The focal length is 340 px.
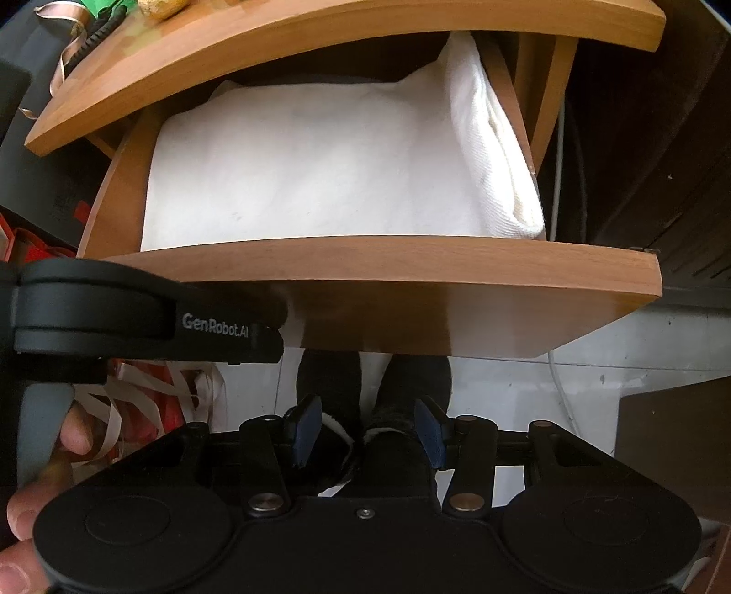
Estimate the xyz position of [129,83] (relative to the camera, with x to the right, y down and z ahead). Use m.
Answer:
(-0.130, -0.128, 0.118)

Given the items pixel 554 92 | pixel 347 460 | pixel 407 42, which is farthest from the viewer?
pixel 347 460

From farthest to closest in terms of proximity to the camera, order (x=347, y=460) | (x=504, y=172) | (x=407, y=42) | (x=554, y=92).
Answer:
(x=347, y=460), (x=407, y=42), (x=554, y=92), (x=504, y=172)

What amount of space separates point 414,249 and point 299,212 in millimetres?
173

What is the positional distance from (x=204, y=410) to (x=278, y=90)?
50.9 cm

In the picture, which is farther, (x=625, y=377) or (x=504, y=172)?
(x=625, y=377)

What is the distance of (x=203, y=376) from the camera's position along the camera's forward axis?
0.542 meters

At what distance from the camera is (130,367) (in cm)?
38.0

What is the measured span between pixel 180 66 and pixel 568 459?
0.721 ft

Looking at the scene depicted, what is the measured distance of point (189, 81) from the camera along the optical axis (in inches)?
4.95

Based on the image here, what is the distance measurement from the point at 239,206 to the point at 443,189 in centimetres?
15.7

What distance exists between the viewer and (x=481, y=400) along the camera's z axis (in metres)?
0.484

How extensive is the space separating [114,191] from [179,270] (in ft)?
0.631

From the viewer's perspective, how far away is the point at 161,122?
9.64 inches

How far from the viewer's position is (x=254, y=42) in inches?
4.32

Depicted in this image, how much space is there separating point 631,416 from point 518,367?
202mm

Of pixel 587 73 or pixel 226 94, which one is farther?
pixel 226 94

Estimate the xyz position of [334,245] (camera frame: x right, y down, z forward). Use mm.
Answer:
(-10, -22, 98)

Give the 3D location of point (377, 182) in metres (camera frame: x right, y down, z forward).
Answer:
(0.005, -0.098, 0.232)

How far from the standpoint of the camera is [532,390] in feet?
1.549

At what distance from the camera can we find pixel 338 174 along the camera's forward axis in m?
0.239

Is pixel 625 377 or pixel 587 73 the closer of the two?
pixel 587 73

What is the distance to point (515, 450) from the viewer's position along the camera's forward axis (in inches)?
3.33
